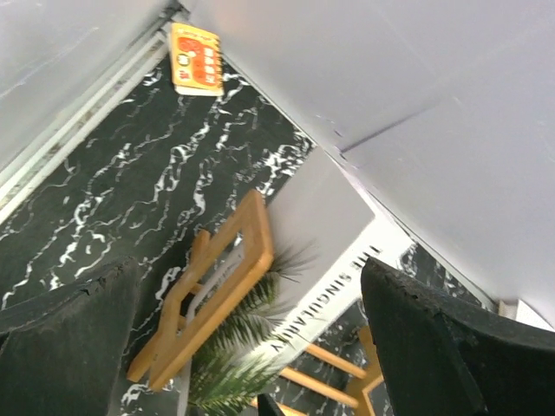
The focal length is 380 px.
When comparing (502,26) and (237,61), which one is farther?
(237,61)

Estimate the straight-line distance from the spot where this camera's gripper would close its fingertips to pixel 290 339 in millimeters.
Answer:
183

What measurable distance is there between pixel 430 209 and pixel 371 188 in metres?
0.12

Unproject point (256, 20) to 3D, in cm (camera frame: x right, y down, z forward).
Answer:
(-3.3, -28.8, 57.5)

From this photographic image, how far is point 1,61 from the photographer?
29.2cm

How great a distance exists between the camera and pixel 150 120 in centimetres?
54.2

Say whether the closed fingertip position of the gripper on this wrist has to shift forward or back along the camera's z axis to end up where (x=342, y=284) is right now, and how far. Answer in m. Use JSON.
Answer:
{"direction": "forward", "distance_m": 0.139}

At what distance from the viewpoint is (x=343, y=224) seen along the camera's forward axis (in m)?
0.29

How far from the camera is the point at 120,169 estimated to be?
50.5 centimetres

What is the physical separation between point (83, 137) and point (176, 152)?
128mm

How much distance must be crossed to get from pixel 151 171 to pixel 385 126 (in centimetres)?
38.6

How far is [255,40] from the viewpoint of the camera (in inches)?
23.77

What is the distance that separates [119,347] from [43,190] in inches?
16.18

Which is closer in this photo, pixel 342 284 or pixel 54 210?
pixel 342 284

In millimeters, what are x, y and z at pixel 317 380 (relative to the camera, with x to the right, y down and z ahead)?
(64, 278, 604)

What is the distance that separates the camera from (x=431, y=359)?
9.2 centimetres

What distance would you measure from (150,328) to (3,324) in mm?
450

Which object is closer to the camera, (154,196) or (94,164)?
(94,164)

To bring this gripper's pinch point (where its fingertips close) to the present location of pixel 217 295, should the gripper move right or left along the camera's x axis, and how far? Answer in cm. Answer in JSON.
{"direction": "left", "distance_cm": 4.5}

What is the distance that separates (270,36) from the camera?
0.59 metres

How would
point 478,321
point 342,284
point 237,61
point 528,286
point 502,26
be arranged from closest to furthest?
point 478,321 → point 342,284 → point 502,26 → point 237,61 → point 528,286

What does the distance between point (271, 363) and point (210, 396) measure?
65 mm

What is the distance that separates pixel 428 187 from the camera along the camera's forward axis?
0.71 metres

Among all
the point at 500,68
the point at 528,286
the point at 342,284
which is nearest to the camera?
the point at 342,284

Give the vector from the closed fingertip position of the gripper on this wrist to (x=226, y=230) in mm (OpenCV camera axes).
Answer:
(-42, 4, 240)

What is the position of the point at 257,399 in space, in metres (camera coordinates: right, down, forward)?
(-0.018, 0.172, 0.333)

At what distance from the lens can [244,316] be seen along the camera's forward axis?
0.34 metres
